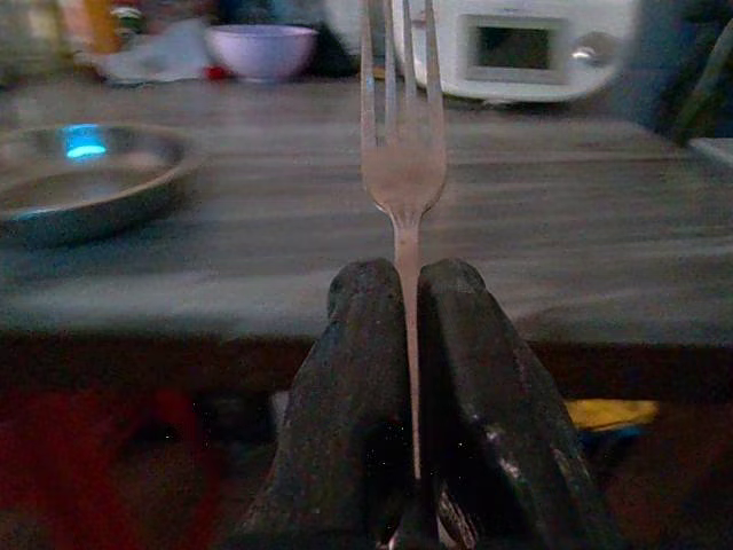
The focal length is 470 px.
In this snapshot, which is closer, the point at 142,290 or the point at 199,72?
the point at 142,290

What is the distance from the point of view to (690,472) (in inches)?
13.81

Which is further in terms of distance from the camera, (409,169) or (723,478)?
(723,478)

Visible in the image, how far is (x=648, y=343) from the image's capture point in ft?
0.657

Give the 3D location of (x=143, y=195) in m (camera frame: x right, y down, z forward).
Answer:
(-0.120, -0.040, 0.249)

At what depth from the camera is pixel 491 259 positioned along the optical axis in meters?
0.234

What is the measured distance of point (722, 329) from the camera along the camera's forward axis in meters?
0.201

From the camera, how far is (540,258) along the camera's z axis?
0.776ft

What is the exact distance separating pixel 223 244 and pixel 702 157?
417 millimetres

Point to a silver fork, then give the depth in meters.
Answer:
(401, 159), 0.125 meters

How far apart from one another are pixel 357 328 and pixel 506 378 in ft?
0.074

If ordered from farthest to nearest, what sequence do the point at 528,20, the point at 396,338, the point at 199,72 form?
the point at 199,72 > the point at 528,20 > the point at 396,338

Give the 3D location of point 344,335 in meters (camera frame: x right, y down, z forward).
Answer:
(-0.003, 0.010, 0.070)

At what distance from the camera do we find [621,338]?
199mm

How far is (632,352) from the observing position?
0.664 feet

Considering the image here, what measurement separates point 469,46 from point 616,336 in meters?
0.442

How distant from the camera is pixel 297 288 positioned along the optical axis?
0.692 ft

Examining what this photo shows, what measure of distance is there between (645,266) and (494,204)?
9.5 cm
